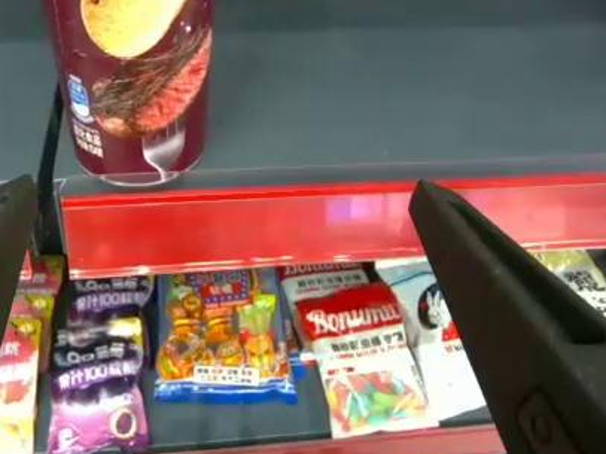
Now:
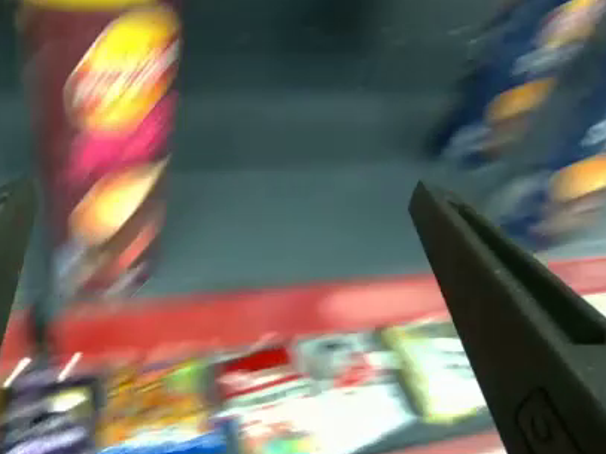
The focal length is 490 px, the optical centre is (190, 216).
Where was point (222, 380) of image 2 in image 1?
[302, 318]
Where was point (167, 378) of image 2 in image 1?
[236, 311]
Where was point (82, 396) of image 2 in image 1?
[142, 323]
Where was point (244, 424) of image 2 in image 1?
[331, 371]
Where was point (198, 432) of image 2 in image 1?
[276, 374]
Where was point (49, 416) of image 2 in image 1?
[105, 341]
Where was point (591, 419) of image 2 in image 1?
on the gripper
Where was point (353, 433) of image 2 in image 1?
[463, 395]
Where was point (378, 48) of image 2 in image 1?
out of view
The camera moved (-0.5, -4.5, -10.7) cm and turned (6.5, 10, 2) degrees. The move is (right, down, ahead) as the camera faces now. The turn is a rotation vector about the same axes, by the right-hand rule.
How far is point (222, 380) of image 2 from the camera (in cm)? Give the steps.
In image 1: (302, 318)
Lens distortion: small
Without the rotation = (302, 318) rotated by (-6.5, -10, -2) degrees = (221, 372)
Disparity in y = 372 - 380 = -8 px, too small to triangulate
Depth ≈ 70.0 cm
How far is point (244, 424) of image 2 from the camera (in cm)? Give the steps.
In image 1: (331, 371)
Lens distortion: small
Without the rotation = (331, 371) rotated by (-6.5, -10, -2) degrees = (252, 424)
Disparity in x = 252 - 244 = 8 px, too small to triangulate
Depth ≈ 67.0 cm
